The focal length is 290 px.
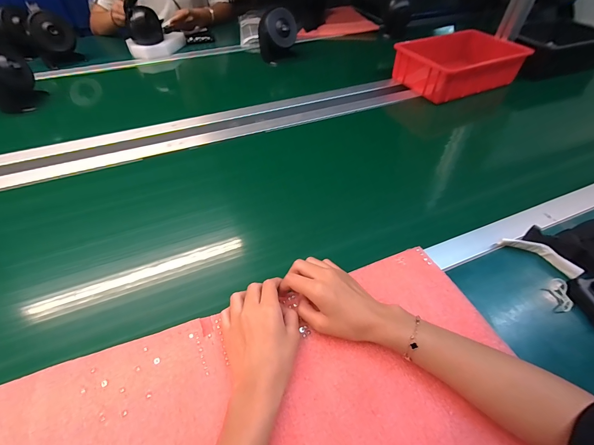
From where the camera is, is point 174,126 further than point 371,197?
No

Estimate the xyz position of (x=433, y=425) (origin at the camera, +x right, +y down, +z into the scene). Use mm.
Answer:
(132, 196, 276)

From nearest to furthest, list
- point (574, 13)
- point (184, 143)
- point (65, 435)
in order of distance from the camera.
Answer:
point (65, 435) < point (184, 143) < point (574, 13)

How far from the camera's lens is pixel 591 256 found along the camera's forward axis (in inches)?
14.71

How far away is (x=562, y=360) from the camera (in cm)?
32.6

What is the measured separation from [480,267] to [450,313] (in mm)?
92

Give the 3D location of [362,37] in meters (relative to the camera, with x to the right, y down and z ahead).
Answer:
(0.259, -0.729, 1.134)

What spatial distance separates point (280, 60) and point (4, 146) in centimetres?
121.0

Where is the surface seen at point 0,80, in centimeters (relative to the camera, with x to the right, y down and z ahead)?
(-68.2, -32.6, 66.2)

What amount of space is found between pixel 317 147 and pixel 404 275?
30.98 inches

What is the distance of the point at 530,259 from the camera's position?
411mm

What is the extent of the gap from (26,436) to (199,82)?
55.72 inches

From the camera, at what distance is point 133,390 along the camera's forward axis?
29.7 centimetres

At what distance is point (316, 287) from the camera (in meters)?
0.316

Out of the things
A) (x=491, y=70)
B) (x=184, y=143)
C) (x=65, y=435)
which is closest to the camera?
(x=65, y=435)

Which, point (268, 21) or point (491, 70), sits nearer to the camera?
point (491, 70)

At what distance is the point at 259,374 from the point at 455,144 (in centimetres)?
107.4

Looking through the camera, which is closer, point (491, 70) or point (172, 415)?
point (172, 415)

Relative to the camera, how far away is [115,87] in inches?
41.84

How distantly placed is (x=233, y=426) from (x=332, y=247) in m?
1.186

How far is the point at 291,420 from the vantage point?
0.279m

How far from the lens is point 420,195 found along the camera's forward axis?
46.37 inches

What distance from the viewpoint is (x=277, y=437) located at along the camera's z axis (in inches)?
10.66
